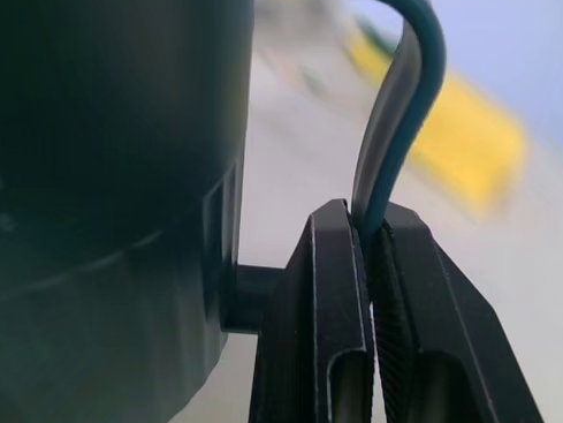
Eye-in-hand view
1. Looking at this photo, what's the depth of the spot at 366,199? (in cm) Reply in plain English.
The estimated depth of the spot at 366,199 from the camera is 7.5 cm.
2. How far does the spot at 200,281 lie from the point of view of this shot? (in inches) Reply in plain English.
In this image, the depth of the spot at 200,281 is roughly 3.2 in.
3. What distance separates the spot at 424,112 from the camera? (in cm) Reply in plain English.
The depth of the spot at 424,112 is 6.3 cm.
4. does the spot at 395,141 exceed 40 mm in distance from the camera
Yes.
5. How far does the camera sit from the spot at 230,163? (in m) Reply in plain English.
The z-distance from the camera to the spot at 230,163 is 0.077 m.
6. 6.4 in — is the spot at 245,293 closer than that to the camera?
Yes.
